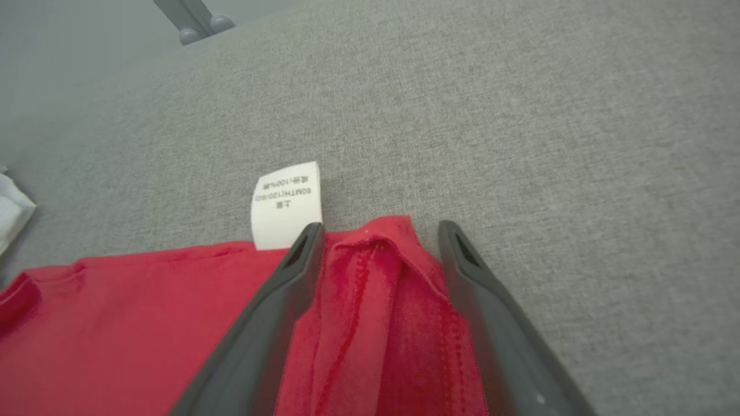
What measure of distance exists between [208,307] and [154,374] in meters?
0.031

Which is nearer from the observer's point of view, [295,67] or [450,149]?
[450,149]

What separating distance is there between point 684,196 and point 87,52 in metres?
0.817

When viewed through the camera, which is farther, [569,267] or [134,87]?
[134,87]

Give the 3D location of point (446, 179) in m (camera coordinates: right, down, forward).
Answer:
(0.032, -0.011, 0.118)

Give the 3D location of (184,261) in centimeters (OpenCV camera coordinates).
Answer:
(-8.2, 2.5, 12.5)

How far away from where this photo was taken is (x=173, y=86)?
0.197 metres

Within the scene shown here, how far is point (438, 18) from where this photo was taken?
16.5 centimetres

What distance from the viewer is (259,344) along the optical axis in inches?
2.50

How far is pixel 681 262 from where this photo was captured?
0.089m

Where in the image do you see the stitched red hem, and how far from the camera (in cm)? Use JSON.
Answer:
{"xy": [381, 277], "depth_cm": 10.3}

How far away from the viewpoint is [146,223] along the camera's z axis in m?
0.142

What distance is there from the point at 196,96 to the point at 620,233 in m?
0.231

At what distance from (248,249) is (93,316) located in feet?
0.259

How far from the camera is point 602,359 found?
84mm

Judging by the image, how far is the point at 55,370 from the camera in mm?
116

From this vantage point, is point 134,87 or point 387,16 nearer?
point 387,16

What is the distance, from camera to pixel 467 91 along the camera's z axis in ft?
0.445
